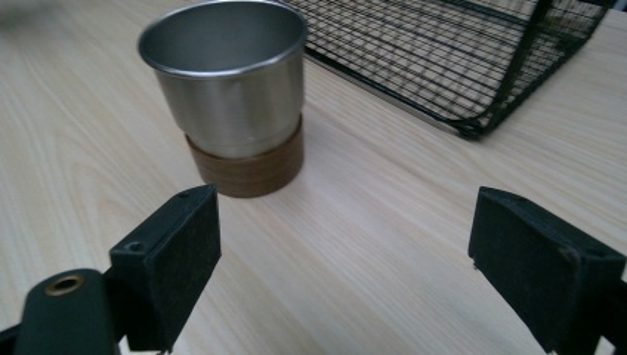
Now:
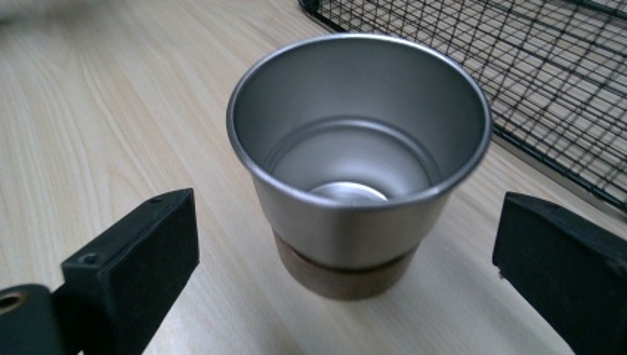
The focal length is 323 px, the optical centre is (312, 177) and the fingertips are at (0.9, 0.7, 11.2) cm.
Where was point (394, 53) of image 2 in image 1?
[256, 11]
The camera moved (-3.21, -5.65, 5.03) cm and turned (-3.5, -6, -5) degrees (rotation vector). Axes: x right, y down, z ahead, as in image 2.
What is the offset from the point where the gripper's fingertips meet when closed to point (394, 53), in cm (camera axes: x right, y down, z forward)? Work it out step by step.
In image 1: (256, 11)
Lens distortion: small
With the camera's turn undone = (256, 11) rotated by (3.5, 6, 5) degrees = (305, -16)
Parallax in x = 305 - 394 = -89 px
Pixels from centre = 305 - 312 = -7 px
Depth = (focal length · move right - pixels from centre · move ahead) / parallax = (323 · (-3.21) - (-7) · 5.03) / (-89) = (-1036.83 - (-35.21)) / (-89) = -1001.62 / (-89) = 11.3 cm
Right of the camera = (x - centre x) · depth / focal length = (394 - 312) · 11.3 / 323 = 2.9 cm
Down from the camera = (y - centre y) · depth / focal length = (53 - 177) · 11.3 / 323 = -4.3 cm
From the fingertips = (right, down, depth) - fingertips = (2.9, -4.3, 11.3) - (0.9, 0.7, 11.2) = (2.0, -5.0, 0.1) cm
Between the fingers? no
